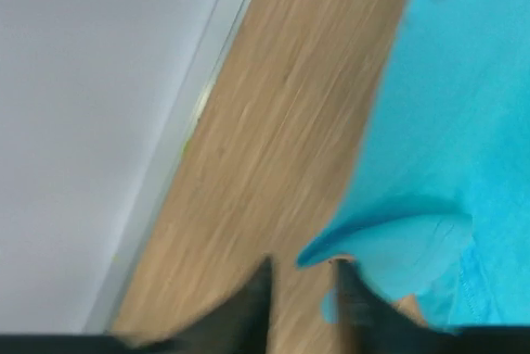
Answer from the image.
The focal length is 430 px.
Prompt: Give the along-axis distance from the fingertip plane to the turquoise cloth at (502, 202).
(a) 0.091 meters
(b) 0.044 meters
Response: a

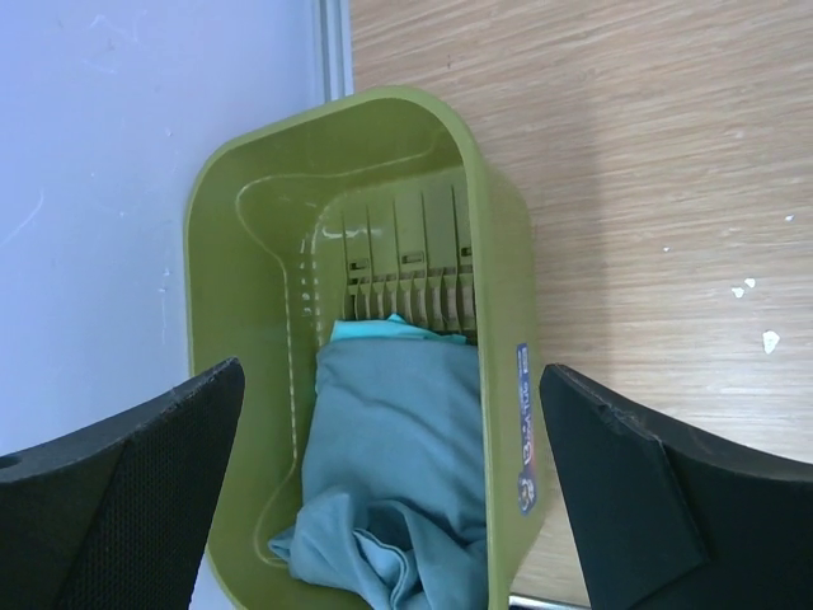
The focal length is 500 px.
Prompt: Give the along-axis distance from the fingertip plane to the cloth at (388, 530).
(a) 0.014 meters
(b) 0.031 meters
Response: b

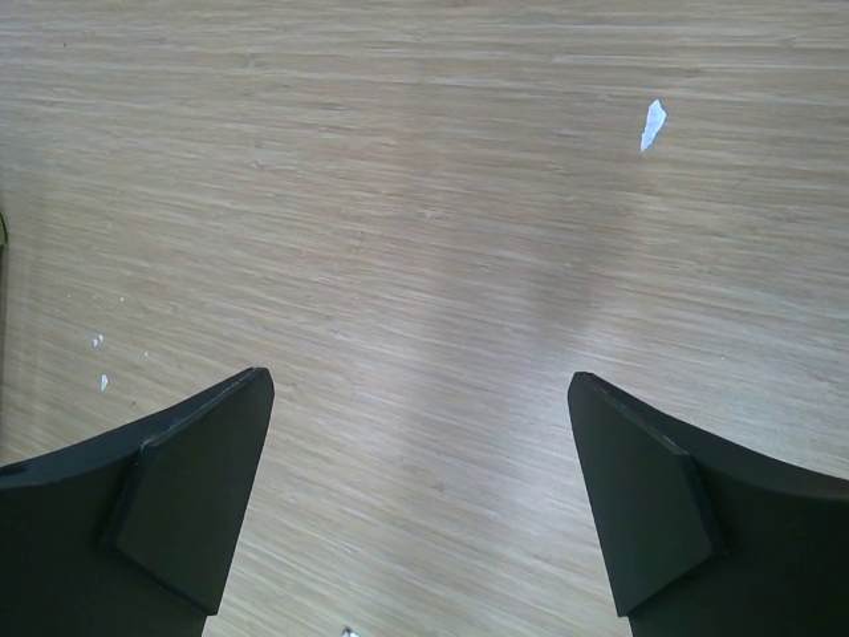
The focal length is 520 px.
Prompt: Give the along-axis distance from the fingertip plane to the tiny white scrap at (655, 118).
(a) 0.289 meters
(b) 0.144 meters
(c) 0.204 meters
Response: c

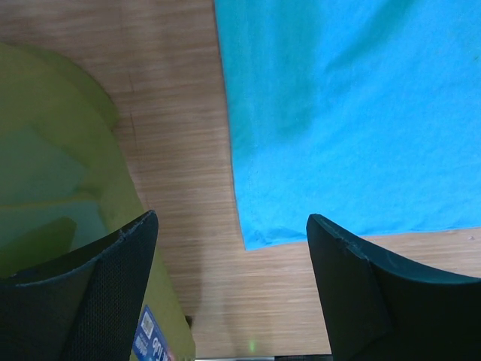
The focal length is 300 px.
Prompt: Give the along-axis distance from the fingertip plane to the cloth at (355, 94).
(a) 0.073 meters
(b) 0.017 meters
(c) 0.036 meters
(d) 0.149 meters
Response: a

